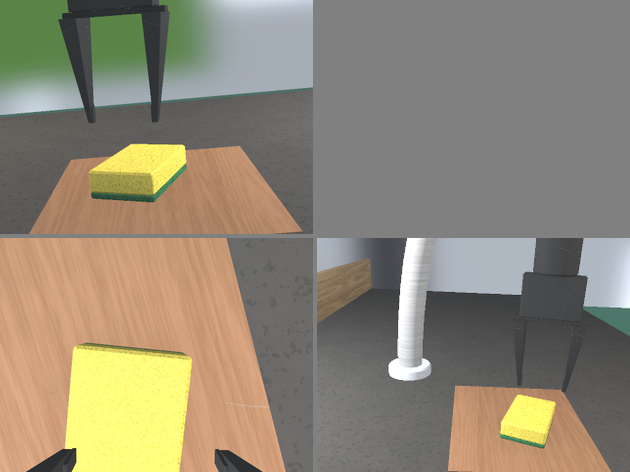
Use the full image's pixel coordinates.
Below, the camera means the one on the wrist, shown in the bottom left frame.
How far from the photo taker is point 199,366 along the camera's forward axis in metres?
0.213

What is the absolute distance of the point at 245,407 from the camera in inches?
8.55

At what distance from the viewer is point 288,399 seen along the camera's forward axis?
218 millimetres

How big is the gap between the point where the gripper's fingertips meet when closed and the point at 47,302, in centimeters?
11.8

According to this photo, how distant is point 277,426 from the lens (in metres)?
0.220

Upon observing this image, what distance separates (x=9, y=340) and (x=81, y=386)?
0.064m

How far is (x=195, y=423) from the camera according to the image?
0.711ft

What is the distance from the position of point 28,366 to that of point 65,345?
0.092ft

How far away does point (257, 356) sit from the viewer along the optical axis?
215mm

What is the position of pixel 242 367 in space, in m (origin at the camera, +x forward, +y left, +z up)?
(0.215, -0.056, -0.008)

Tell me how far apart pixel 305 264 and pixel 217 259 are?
5.7 centimetres

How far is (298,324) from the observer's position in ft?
0.703

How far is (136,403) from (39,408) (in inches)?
2.79

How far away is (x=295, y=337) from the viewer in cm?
21.5

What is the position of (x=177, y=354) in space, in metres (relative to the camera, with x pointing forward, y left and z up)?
(0.187, -0.012, 0.000)

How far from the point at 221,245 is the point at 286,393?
0.344ft

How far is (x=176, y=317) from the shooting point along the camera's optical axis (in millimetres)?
210

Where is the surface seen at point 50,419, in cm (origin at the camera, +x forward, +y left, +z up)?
(21.2, 7.0, -4.3)

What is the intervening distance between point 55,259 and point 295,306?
156 mm
